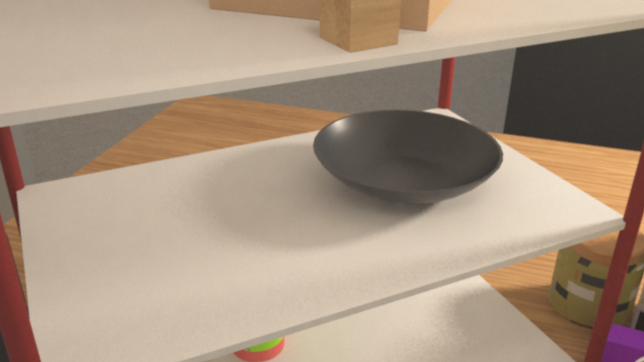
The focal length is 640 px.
- Now find how far the point at 563,316 is from the block at 360,15. Use centimetres.
- 48.5 centimeters
- Figure out whether the bowl at 408,155 or the block at 360,15 is nearer the camera.
- the block
- quick q: the point at 501,324 farther from cam than the point at 306,26? (Y/N)
- Y
- Camera-to-point at 562,273 range (centimetres)?
- 69.3 centimeters
- What is the distance between the camera and the point at 505,187 (centimetres)?
- 59.6 centimeters
- Which is more close to camera, the point at 598,322 or the point at 521,302?
- the point at 598,322
- How much distance separates the camera from the point at 563,316 (centimetres)?
- 70.5 centimeters
- Can you estimate how far the point at 505,187 is from the bowl at 408,155 (centimetres)?
- 10.1 centimeters
